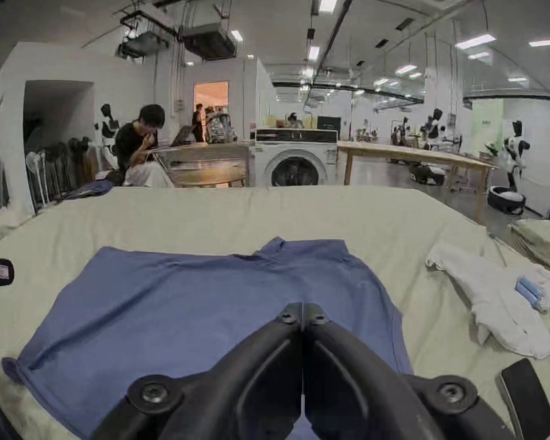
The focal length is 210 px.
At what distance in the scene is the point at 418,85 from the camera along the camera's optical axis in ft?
17.832

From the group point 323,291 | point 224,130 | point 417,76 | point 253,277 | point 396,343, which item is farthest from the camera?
point 417,76

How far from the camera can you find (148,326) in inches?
11.62

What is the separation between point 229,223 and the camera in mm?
641

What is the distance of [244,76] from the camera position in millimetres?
5399

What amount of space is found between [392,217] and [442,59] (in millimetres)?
7225

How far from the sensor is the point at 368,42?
5.608 meters

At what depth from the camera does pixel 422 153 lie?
1.427 m

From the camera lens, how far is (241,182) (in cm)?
184.5

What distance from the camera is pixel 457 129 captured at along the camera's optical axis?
4398mm

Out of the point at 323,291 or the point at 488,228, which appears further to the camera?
the point at 488,228

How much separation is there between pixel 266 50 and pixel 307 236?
8.153 m

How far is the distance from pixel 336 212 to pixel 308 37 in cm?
800.0

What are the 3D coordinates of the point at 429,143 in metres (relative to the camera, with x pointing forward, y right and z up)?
(3.334, 3.041, 1.523)

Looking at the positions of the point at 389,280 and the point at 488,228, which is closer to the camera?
the point at 389,280

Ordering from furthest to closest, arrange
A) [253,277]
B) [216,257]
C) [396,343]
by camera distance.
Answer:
[216,257] > [253,277] > [396,343]

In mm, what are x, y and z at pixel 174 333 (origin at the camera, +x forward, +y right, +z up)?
(291, -162, -178)

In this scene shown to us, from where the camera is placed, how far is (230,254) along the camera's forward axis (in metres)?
0.461

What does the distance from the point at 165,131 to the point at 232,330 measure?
6420 millimetres

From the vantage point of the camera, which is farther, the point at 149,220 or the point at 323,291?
the point at 149,220

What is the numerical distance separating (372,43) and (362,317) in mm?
9193

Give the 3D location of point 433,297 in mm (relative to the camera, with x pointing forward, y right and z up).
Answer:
(311, 292, -151)

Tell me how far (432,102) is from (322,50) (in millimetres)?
4138
